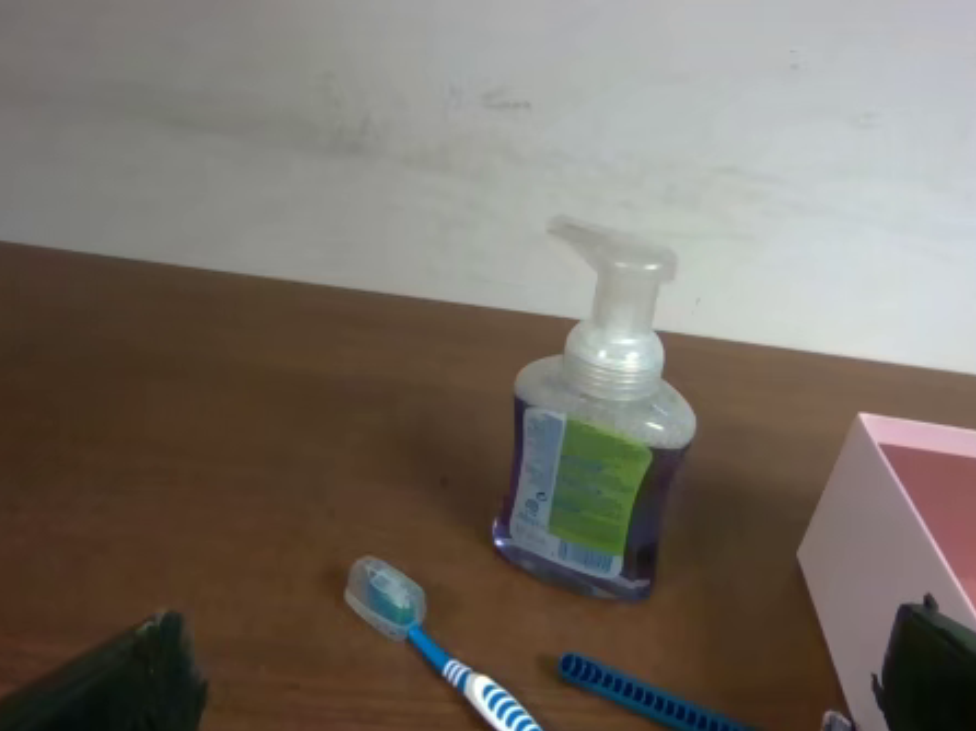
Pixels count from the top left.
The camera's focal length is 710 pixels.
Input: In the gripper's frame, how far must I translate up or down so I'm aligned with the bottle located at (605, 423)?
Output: The up/down offset of the bottle located at (605, 423) from the tool axis, in the gripper's frame, is 6.6 centimetres down.
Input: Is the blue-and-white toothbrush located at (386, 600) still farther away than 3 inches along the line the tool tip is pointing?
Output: yes
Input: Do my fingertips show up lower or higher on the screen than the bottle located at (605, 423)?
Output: In the 2D image, the fingertips appear lower than the bottle located at (605, 423).
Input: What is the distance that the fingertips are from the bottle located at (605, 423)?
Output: I estimate 19.9 centimetres.
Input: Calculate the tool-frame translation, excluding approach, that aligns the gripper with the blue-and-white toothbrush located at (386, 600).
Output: To line the gripper up with the blue-and-white toothbrush located at (386, 600) in its own frame, it should move 6.8 centimetres to the left and 13.7 centimetres down.
